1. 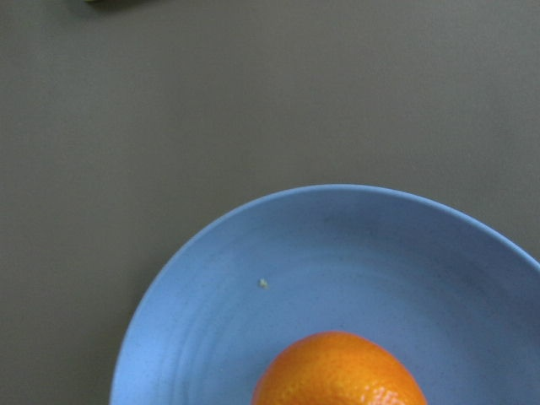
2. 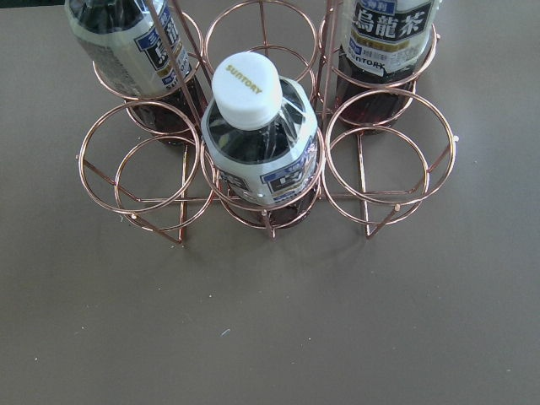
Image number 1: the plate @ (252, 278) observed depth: 22 cm
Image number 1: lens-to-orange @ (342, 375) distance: 16 cm
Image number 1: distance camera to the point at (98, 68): 29 cm
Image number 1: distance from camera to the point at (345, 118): 23 cm
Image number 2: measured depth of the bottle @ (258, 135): 19 cm
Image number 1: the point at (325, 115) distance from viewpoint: 23 cm
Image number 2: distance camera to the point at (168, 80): 28 cm
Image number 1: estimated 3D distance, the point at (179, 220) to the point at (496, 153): 19 cm
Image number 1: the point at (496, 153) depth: 20 cm
